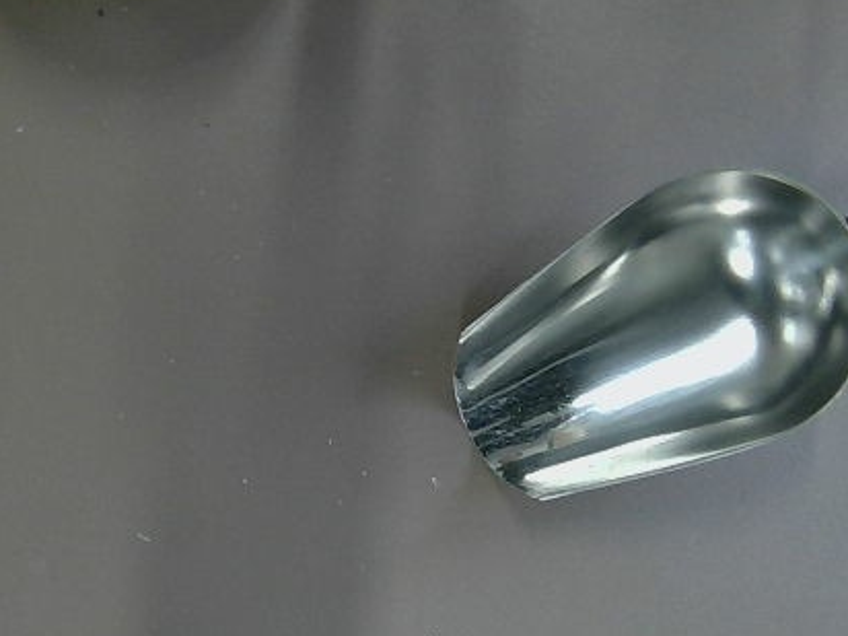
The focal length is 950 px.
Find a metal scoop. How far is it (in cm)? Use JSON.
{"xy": [669, 336], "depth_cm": 34.0}
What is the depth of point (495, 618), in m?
0.37
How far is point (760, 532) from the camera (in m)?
0.36
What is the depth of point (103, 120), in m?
0.39
